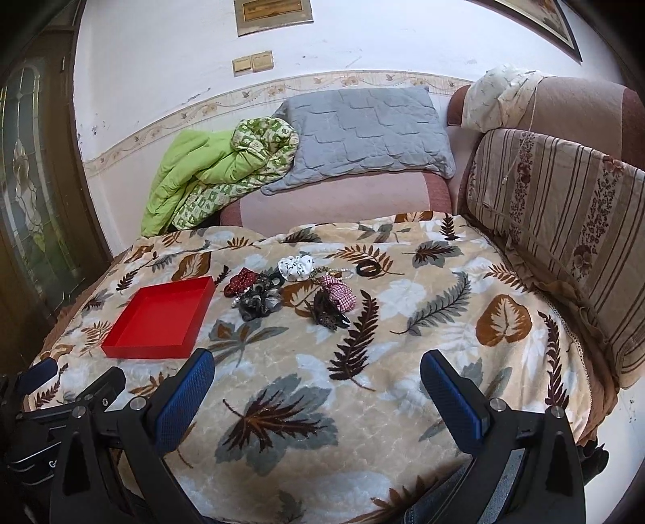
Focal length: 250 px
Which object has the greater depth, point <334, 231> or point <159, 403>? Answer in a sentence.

It would be point <334, 231>.

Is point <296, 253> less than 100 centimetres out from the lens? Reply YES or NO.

YES

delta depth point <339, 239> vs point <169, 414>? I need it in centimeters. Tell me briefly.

by 63.7 centimetres

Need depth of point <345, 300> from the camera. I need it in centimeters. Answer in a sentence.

The camera is 43.3 centimetres from point <345, 300>.

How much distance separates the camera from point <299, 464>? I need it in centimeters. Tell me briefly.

Close to 22.7 centimetres.

